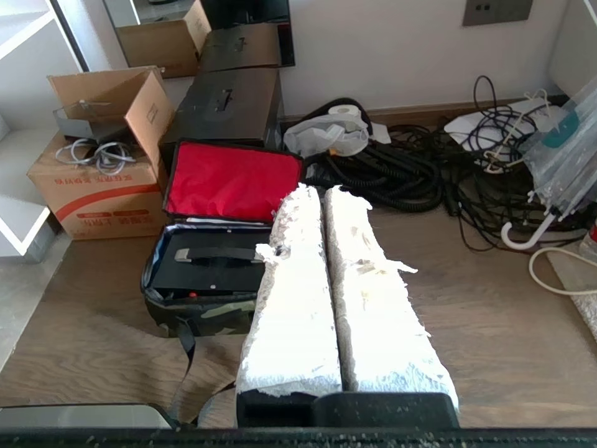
[INFO] further back: the spot at [487, 390] or the spot at [167, 55]: spot at [167, 55]
[INFO] further back: the spot at [193, 110] or the case near [211, 274]: spot at [193, 110]
[INFO] further back: the spot at [412, 155] or the bag near [198, 313]: spot at [412, 155]
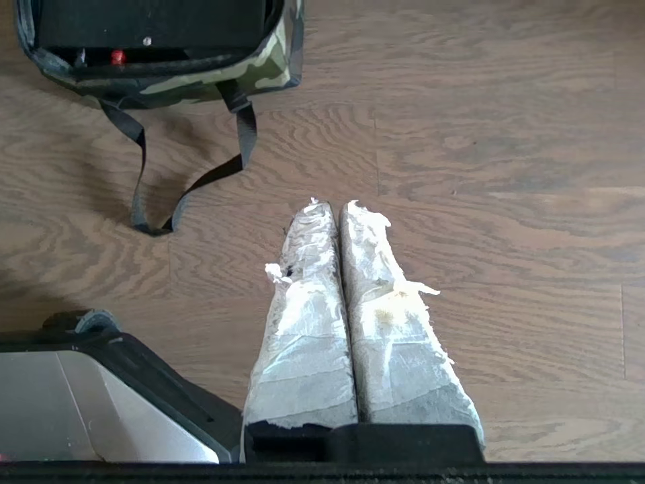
[INFO] further back: the spot at [547, 224] or the bag near [263, 71]: spot at [547, 224]
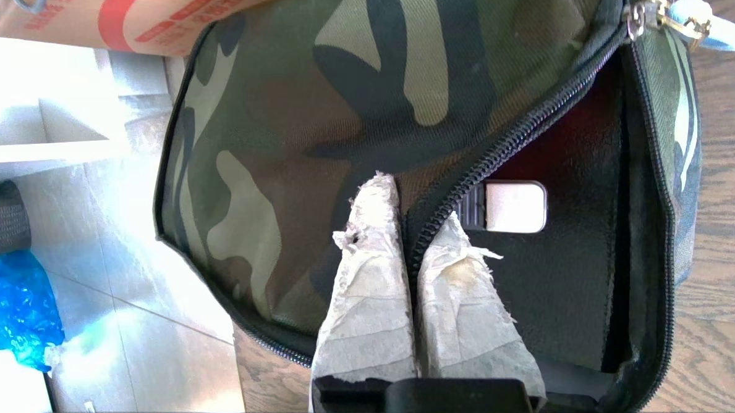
[INFO] further back: the silver mount near [515, 205] or the spot at [135, 245]: spot at [135, 245]
